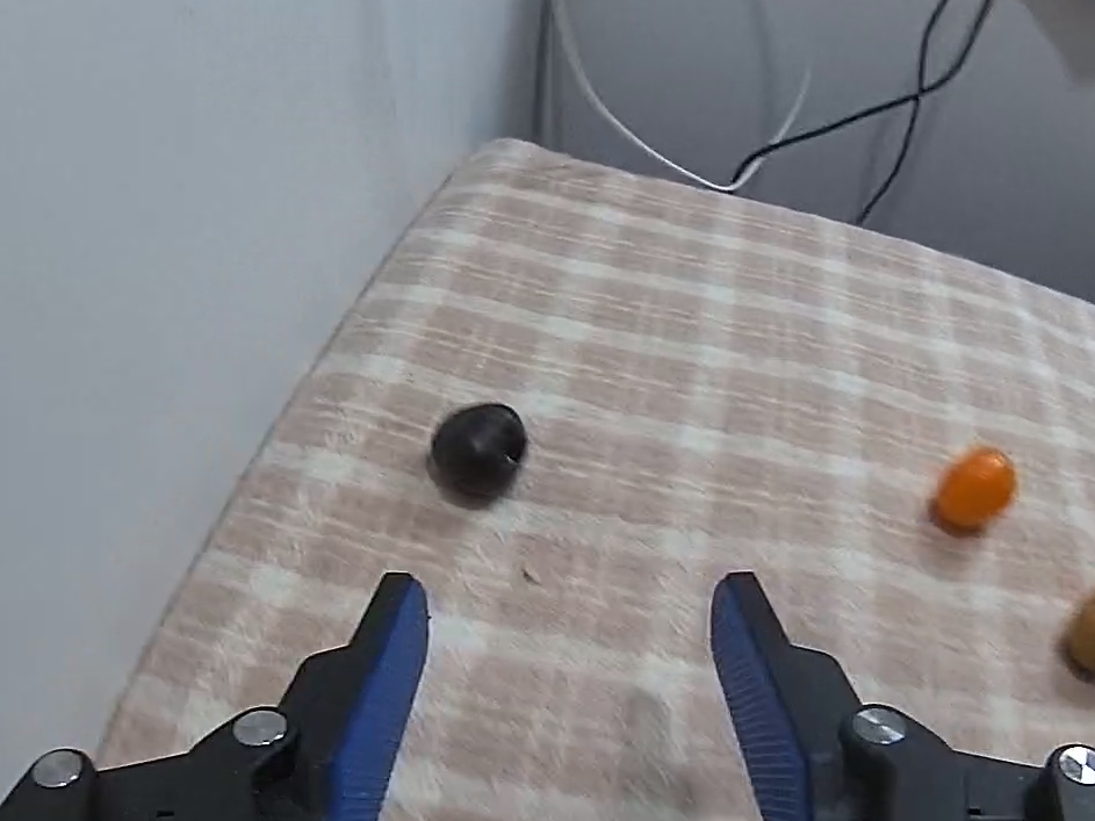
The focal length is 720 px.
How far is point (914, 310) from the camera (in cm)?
27.7
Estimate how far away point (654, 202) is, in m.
0.306
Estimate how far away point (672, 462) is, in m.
0.206
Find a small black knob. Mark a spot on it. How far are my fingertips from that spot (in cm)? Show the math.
Where the fingertips would meet: at (570, 593), depth ≈ 13.1 cm
Small black knob: at (477, 448), depth ≈ 18.2 cm
Ahead = object depth - fingertip depth = 18.2 - 13.1 = 5.1 cm
Right of the fingertips ≈ -2.4 cm
Down from the fingertips ≈ -2.4 cm
Straight-line distance = sqrt(ahead^2 + right^2 + down^2) = sqrt(5.1^2 + (-2.4)^2 + (-2.4)^2) = 6.1 cm
